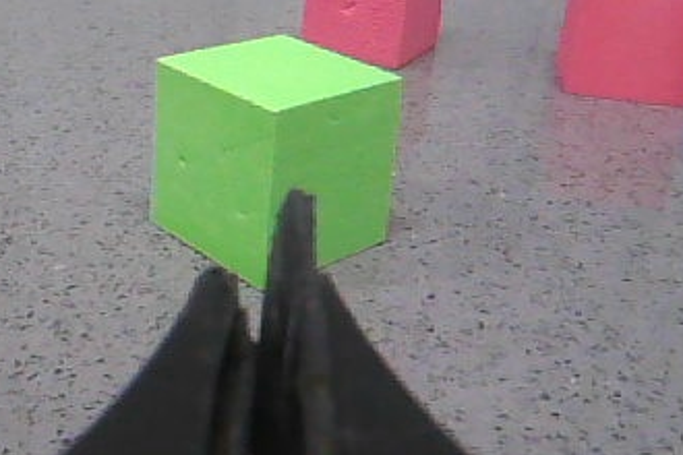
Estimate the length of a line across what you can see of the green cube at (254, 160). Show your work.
Actual size ≈ 8.0 cm
Edge pixels: (156, 156), (391, 166)
Size in the image = √((391 − 156)² + (166 − 156)²) = 235 px
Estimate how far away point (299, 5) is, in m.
0.671
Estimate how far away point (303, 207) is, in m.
0.132
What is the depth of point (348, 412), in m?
0.084
